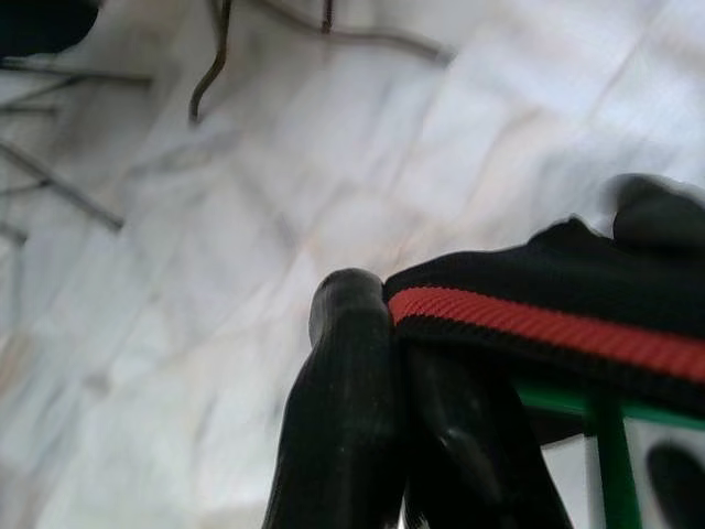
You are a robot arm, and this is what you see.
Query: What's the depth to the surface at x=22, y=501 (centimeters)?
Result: It's 102.3 cm away.
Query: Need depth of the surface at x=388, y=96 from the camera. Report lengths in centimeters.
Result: 87.5 cm from the camera.
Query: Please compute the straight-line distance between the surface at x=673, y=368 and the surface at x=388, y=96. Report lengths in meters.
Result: ~0.879 m
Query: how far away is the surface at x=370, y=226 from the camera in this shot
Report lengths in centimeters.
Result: It's about 83.1 cm away.
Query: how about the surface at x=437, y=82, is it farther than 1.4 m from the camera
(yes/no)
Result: No
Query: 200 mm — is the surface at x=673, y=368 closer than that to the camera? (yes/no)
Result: Yes
